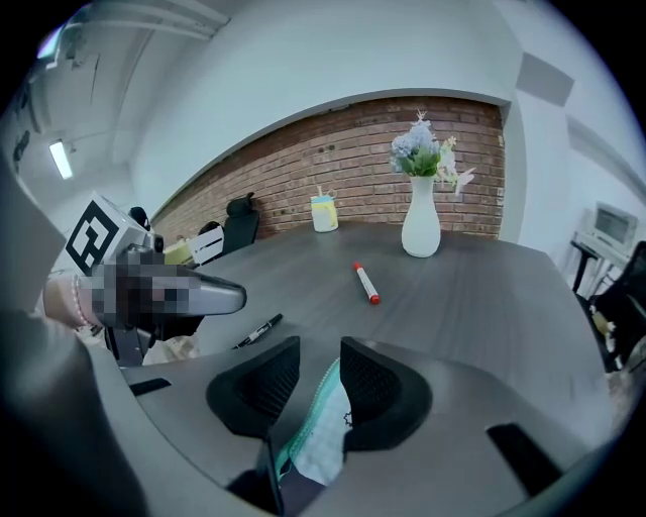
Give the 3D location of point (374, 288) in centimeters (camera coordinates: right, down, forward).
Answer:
(11.5, 5.3, 29.7)

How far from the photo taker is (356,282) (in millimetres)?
327

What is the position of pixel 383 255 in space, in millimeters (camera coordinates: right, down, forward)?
(182, -18, 412)

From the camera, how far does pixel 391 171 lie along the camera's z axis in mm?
769

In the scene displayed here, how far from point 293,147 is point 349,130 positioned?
0.39m

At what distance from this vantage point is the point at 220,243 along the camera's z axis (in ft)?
4.25

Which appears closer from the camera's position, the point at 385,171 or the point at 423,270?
the point at 423,270

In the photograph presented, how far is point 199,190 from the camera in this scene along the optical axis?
1.37 metres

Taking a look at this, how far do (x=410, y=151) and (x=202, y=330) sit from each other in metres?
0.56

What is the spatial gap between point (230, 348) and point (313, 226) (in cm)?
74.1

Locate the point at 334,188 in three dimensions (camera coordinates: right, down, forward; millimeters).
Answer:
(104, -482, 933)

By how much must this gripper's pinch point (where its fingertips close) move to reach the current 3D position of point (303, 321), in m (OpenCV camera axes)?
(-0.020, 0.050, 0.148)

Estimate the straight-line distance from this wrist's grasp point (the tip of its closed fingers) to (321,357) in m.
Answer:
0.11

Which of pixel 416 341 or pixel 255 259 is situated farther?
pixel 255 259

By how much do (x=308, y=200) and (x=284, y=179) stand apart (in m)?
0.25

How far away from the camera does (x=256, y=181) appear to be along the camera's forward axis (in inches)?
43.24

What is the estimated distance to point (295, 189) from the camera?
1028mm

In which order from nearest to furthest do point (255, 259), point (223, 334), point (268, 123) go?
point (223, 334) → point (255, 259) → point (268, 123)

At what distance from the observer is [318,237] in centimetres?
66.2

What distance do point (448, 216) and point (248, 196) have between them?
1382 millimetres

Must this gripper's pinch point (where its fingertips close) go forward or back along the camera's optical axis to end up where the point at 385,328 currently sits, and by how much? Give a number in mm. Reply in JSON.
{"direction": "forward", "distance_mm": 102}

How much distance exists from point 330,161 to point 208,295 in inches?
39.94

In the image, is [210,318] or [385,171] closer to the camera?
[210,318]

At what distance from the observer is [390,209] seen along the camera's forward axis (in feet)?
2.86

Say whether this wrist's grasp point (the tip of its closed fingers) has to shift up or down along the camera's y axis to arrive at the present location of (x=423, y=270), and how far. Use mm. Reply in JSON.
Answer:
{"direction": "up", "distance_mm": 35}

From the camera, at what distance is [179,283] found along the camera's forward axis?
0.340 feet

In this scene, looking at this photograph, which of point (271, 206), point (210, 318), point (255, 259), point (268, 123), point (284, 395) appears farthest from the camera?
point (271, 206)
